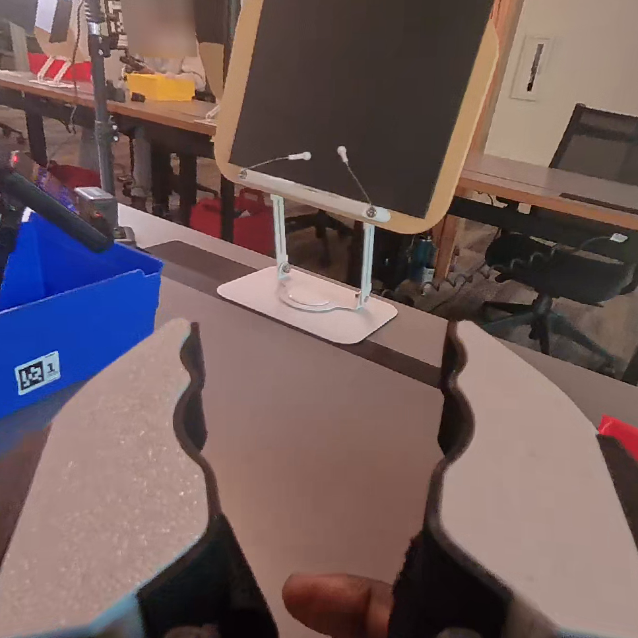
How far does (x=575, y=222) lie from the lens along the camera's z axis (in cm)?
169.3

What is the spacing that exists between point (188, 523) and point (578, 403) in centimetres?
62.7

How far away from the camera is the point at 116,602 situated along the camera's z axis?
0.062 m

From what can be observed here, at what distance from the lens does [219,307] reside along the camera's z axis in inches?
27.98

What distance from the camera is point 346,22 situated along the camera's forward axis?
635mm

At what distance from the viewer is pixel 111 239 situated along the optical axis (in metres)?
0.546

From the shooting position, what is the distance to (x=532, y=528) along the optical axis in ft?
0.235

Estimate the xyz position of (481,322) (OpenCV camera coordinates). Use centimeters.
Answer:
(78.9, 2.4, 255.6)

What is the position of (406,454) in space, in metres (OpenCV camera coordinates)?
(0.081, 0.127, 0.483)

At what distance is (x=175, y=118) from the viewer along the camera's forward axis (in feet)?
7.424

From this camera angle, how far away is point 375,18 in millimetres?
618

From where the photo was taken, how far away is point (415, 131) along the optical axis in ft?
1.973

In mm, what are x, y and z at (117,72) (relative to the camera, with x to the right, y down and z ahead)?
(-1172, -1429, 3242)
